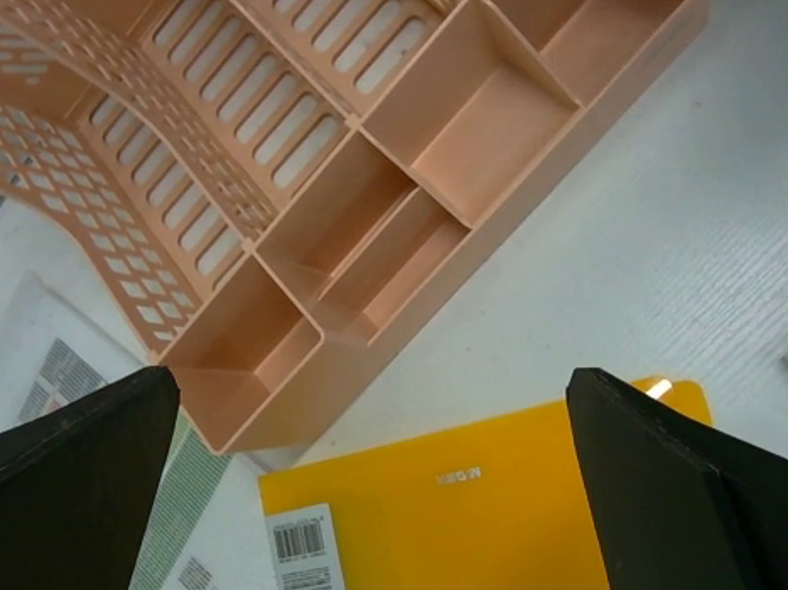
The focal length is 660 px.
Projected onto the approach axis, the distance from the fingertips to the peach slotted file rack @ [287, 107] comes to 29 centimeters.
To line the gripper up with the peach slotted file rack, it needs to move 6 centimeters left.
